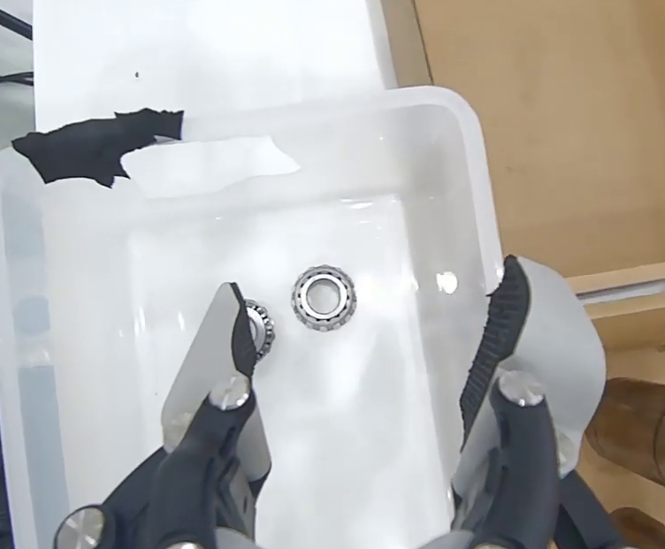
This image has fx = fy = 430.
Estimate how far from the lens the ribbed steel roller bearing at [324, 297] is. Answer in a sentence. The camera is 24.8 cm from the ribbed steel roller bearing at [324, 297].
Estimate the camera's range to the point at [109, 17]. Tell me briefly. Roughly 27.7 cm from the viewpoint.
How far back from the lens is the point at [314, 367]? Tell me briefly. Depth: 24.7 cm.
The point at [569, 187] — depth? Answer in a sentence. The point at [569, 187] sits about 25.0 cm away.
Which of these is closer to the viewer: the point at [577, 86] or the point at [524, 414]? Tell me briefly. The point at [524, 414].
Compare the point at [175, 417] with the point at [397, 34]: which one is closer to the camera? Answer in a sentence. The nearer one is the point at [175, 417].
what's the real distance the point at [175, 417] to the ribbed steel roller bearing at [324, 297]
Tell me briefly. Just about 16.3 cm.
